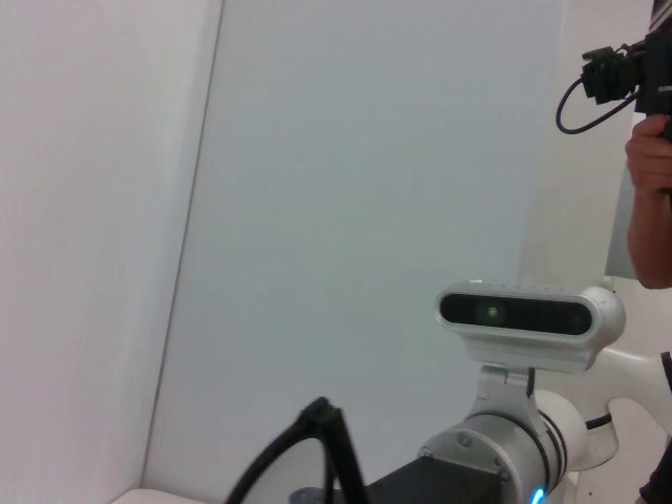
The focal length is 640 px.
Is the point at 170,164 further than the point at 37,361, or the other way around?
the point at 170,164

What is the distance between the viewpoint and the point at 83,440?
0.632 meters

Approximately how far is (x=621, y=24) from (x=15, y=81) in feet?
4.420

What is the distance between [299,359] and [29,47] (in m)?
0.414

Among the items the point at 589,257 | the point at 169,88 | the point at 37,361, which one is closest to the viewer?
the point at 37,361

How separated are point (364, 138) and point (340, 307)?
7.45 inches

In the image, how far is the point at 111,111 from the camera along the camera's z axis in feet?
1.871

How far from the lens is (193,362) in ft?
2.437

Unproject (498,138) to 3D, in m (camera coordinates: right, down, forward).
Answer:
(0.179, -0.124, 0.681)

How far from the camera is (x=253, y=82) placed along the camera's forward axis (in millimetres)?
735

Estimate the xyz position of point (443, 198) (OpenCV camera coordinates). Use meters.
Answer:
(0.123, -0.060, 0.689)

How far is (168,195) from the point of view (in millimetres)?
718

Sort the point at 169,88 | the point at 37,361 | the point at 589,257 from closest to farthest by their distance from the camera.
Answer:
the point at 37,361
the point at 169,88
the point at 589,257

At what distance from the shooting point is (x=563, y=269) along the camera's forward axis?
1489 mm

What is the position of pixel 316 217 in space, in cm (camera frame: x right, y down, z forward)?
(-1.4, -4.2, 71.6)

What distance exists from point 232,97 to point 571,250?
3.345 feet

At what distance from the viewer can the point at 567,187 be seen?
4.891 feet

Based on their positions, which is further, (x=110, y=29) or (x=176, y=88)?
(x=176, y=88)

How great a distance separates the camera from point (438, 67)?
2.268 ft

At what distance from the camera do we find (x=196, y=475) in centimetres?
74.0

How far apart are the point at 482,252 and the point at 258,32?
35.4 centimetres

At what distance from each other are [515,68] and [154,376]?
1.760 feet
